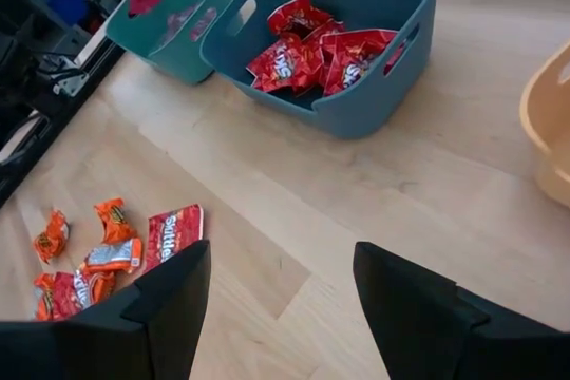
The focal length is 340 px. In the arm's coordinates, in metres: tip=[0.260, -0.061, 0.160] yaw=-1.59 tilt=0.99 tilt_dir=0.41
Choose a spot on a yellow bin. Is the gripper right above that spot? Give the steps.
Yellow bin: pixel (553, 105)
Spot straight below the gripper: (398, 320)
Offset right in the image: about 0.117 m
Offset up in the image: about 0.105 m
Image right, in the arm's axes = (cos(yaw), sin(yaw)) = (cos(-1.59), sin(-1.59)) = (-0.019, -1.000)
Image up, in the arm's axes = (-sin(yaw), cos(yaw)) = (1.000, -0.019)
Move = offset right * image right + offset up * image up = 0.117 * (-0.019, -1.000) + 0.105 * (1.000, -0.019) = (0.103, -0.119) m
Goal = tip + move = (0.260, -0.061) + (0.103, -0.119) = (0.363, -0.180) m
Distance to move = sqrt(0.103^2 + (-0.119)^2) = 0.157 m
Lined up (within 0.02 m)? 0.157 >= 0.02, so no
